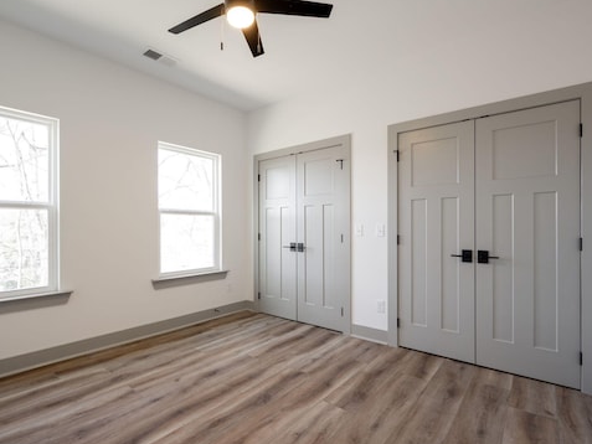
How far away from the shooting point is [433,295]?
3.26 meters

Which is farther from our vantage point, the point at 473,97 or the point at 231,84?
the point at 231,84

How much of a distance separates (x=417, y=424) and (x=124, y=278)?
116 inches

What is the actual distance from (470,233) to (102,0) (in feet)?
12.1

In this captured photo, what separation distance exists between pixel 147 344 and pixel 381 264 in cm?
270

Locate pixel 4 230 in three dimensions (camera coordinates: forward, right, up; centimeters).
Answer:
(244, -256, -7)

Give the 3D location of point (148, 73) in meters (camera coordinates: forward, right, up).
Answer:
(3.44, -1.72, 1.71)

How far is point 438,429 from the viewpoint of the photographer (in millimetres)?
2073

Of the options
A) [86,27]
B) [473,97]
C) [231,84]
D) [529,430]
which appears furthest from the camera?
[231,84]

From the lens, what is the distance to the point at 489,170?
9.85 feet

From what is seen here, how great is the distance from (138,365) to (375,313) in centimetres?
250

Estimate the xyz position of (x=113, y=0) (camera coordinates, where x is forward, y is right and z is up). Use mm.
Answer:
(2303, -1430, 1726)

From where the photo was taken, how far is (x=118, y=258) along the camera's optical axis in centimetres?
315

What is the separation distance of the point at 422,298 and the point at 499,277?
67 cm

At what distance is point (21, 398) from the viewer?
206cm

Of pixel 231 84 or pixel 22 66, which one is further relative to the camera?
pixel 231 84

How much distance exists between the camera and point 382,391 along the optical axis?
2.51 metres

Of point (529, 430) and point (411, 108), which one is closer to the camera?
point (529, 430)

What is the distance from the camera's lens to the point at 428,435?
2.00 meters

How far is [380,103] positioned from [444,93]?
622 millimetres

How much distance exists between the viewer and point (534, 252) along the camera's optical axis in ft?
9.32

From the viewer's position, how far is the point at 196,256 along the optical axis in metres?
4.09

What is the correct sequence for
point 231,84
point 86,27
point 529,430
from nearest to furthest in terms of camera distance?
1. point 529,430
2. point 86,27
3. point 231,84
